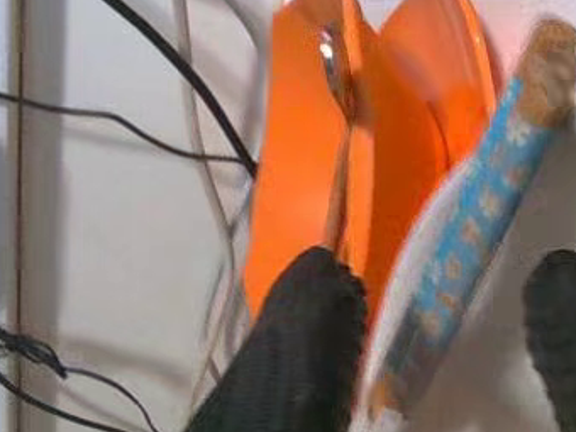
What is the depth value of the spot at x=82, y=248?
52.7cm from the camera.

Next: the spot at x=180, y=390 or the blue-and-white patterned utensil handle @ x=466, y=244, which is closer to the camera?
The blue-and-white patterned utensil handle @ x=466, y=244 is the nearer one.

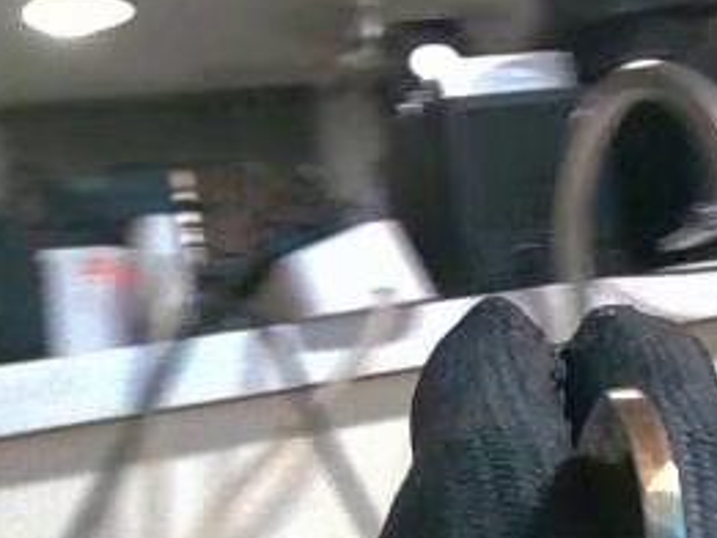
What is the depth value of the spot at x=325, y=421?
64.9cm from the camera.

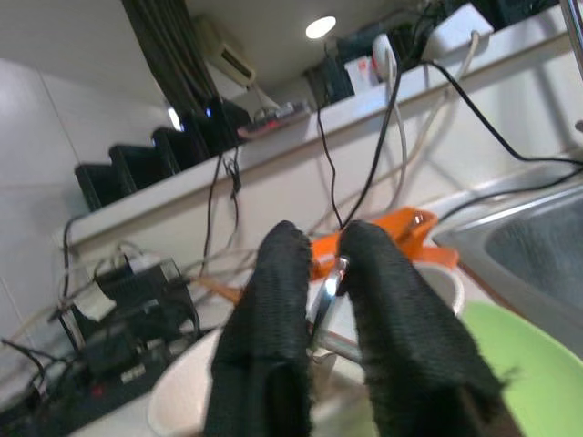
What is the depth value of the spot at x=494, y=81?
56.5cm from the camera.

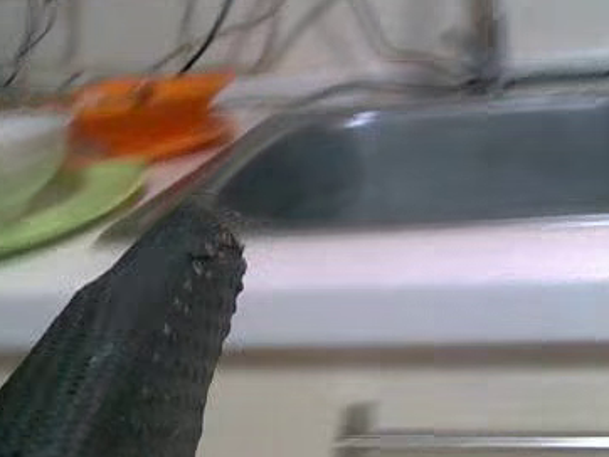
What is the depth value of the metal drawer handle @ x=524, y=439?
37.1cm from the camera.

